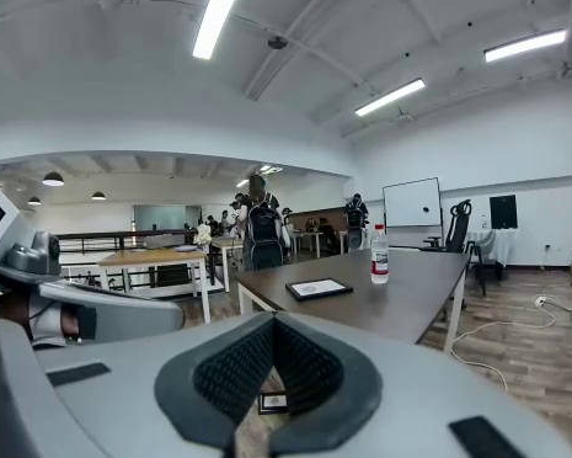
Query: Find the depth of the spot at (294, 70). Round it.
Result: 250 centimeters
Query: Find the depth of the spot at (401, 219). Round it.
Result: 369 centimeters
Query: Find the depth of the spot at (333, 286). Round it.
Result: 67 centimeters
